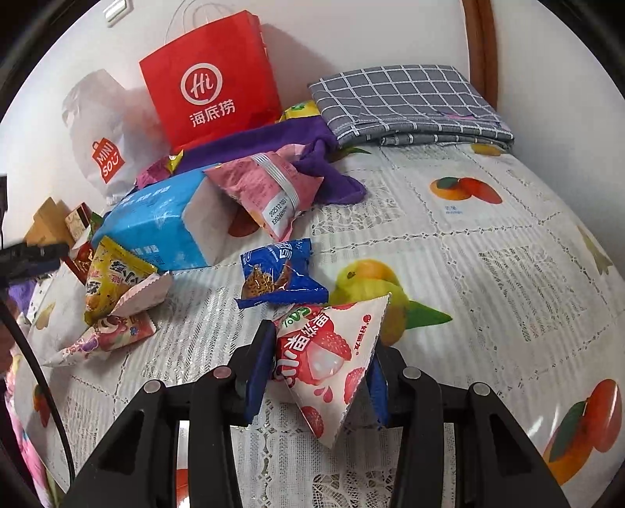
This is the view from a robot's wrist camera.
### Give the 3D distance separating the point at column 191, row 279 and the white lychee snack packet located at column 332, row 360. In inches, please.
5.7 inches.

### Let me know the depth of the blue packet located at column 279, row 274. In inches, please.
5.7 inches.

### From the camera's viewpoint, is the white lychee snack packet located at column 332, row 360 closer in than the point at column 390, row 224? Reply YES or NO.
YES.

### For this image, determine the depth of the fruit-print cloth located at column 488, row 250. In inches, please.
5.8 inches.

### Could you check if the point at column 191, row 279 is closer to the camera than 3 inches? Reply YES or NO.
NO.

